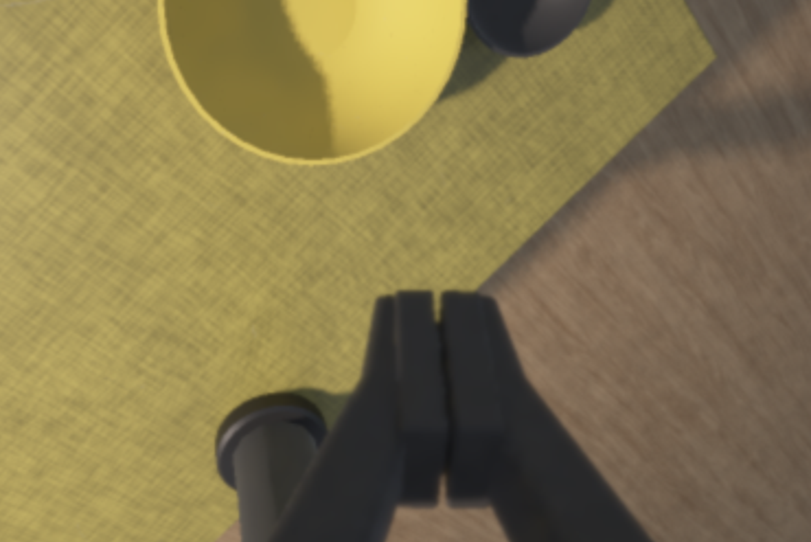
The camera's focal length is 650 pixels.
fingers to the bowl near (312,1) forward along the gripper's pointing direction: 12.9 in
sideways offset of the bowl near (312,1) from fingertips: 2.0 in to the left
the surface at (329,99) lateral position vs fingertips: 1.5 in to the left
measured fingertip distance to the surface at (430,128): 14.4 in
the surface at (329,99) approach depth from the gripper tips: 12.0 in
